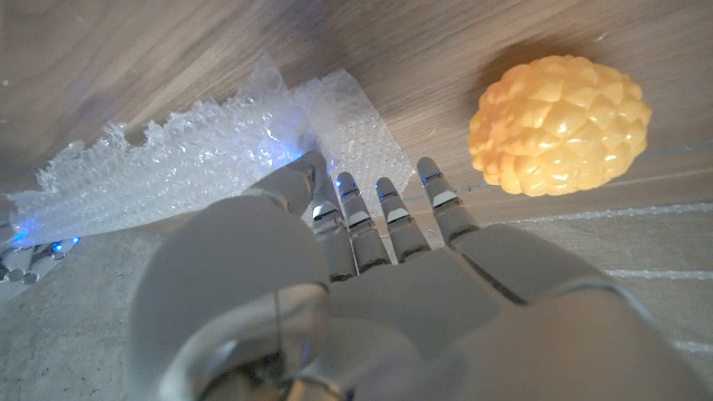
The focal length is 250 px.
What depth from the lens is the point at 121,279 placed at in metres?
0.71

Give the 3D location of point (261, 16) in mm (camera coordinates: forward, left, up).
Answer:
(153, 55, 108)

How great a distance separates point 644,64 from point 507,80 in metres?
0.10

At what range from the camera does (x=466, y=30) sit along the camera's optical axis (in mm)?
156

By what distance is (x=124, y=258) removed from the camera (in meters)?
0.72

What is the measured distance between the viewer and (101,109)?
0.24 meters

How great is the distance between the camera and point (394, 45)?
6.56 inches

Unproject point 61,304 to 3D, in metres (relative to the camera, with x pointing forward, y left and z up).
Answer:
(0.614, 0.716, -0.222)

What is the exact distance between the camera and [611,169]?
0.15 metres

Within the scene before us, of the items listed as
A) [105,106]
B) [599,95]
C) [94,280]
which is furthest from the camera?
[94,280]

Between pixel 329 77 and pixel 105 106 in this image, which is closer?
pixel 329 77

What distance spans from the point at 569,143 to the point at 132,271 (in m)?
1.00

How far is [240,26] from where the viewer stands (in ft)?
0.52

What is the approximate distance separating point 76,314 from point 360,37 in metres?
0.92

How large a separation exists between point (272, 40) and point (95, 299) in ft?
2.85

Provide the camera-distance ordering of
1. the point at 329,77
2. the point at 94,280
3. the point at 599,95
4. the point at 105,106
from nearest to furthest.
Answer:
the point at 599,95 < the point at 329,77 < the point at 105,106 < the point at 94,280

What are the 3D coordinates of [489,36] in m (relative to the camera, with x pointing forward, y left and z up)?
(0.158, -0.088, 0.100)

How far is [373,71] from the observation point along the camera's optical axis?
18.7 centimetres

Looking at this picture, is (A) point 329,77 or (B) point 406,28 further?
(A) point 329,77

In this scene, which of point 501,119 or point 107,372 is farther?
point 107,372

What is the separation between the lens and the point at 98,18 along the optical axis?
15.9 cm

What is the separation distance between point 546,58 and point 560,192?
0.08m

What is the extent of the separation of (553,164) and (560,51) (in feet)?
0.25
